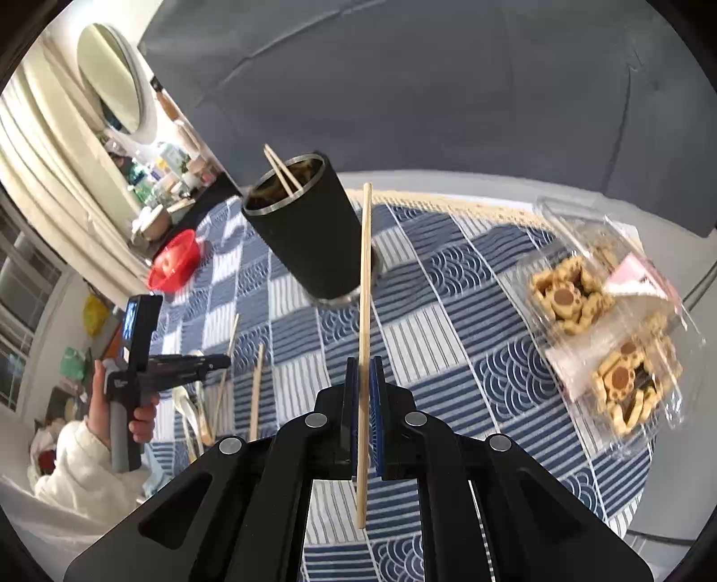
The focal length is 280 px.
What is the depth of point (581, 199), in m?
0.296
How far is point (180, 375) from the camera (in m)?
0.241
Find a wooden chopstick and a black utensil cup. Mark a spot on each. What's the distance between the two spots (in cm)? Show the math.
Wooden chopstick: at (257, 370), depth ≈ 34.1 cm
Black utensil cup: at (312, 229), depth ≈ 26.2 cm
Gap in the image plane ≈ 18.7 cm
Depth gap = 34.1 - 26.2 = 7.9 cm
Total distance = √(gap in the image plane² + depth gap²) = √(18.7² + 7.9²) = 20.3 cm
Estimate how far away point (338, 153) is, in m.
0.491
